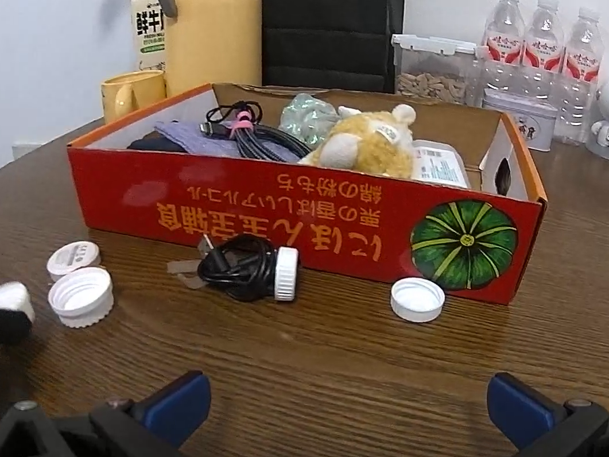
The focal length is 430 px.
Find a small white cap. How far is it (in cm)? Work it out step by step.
Location: (418, 299)
Endpoints: (391, 299), (444, 299)
Size in the image = 444 - 391 = 53 px
True size ~ 3.0 cm
Distance from the camera = focal length * true size / size in the image = 430 * 3.0 / 53 = 24.3 cm
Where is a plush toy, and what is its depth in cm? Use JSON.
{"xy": [367, 140], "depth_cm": 21.9}
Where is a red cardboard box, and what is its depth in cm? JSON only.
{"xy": [354, 224], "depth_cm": 23.9}
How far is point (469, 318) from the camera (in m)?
0.239
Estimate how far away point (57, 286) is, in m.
0.213
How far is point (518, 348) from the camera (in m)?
0.219
